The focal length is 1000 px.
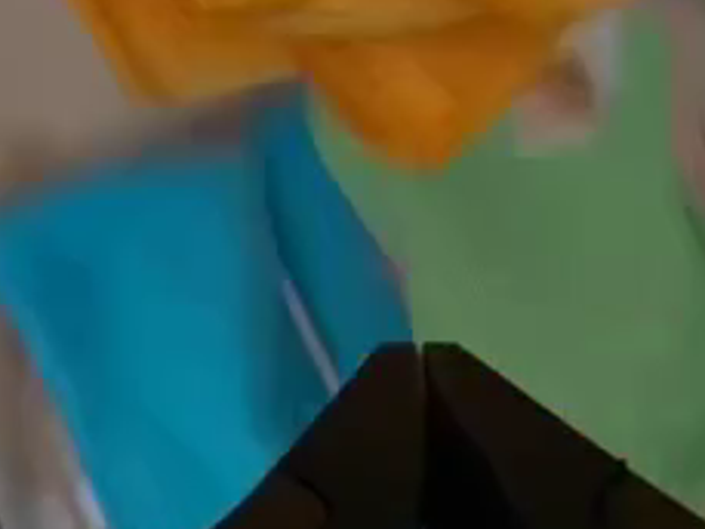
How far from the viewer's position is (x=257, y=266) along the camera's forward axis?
31.8 cm

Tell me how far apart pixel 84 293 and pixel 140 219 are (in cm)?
2.9

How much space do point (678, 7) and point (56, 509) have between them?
0.301 metres

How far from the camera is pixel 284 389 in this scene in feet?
1.076

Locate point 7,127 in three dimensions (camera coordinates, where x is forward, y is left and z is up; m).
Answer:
(0.343, 0.120, 0.048)

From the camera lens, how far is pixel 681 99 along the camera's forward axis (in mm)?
391

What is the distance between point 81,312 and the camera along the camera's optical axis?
1.008 feet

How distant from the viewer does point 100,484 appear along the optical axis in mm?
333

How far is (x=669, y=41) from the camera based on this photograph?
0.386 m

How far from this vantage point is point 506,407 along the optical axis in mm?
88

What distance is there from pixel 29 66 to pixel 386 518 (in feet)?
1.013

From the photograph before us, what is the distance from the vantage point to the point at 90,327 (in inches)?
12.19

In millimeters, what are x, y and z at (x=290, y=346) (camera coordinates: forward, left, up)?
(331, 20, -27)

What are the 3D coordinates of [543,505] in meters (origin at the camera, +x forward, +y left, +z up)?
(0.071, -0.013, -0.017)

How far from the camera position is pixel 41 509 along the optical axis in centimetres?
36.0
